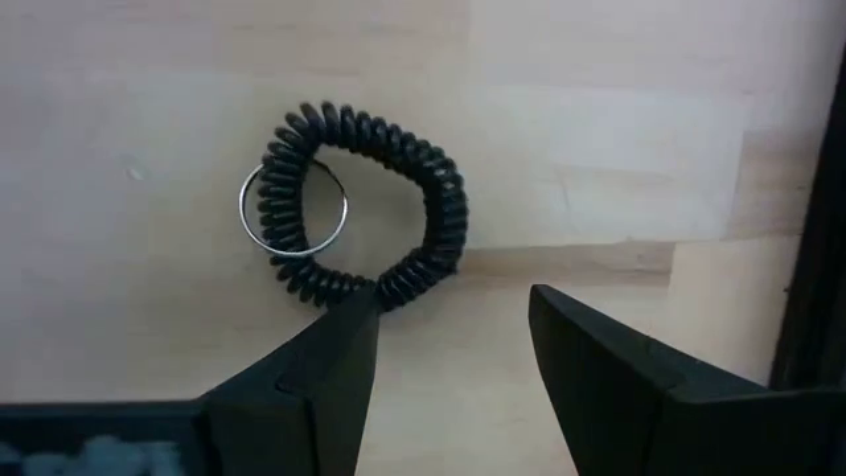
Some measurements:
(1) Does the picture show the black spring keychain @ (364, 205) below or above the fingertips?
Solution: In the picture, the black spring keychain @ (364, 205) is above the fingertips.
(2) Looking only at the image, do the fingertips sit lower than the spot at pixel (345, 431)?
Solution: No.
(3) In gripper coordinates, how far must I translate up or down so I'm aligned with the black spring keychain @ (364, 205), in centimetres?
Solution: The gripper should go 2.4 centimetres up.
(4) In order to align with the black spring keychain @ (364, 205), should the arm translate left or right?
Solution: My answer: left.
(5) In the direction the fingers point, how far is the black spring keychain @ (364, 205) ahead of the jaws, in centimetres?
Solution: Approximately 1.0 centimetres.
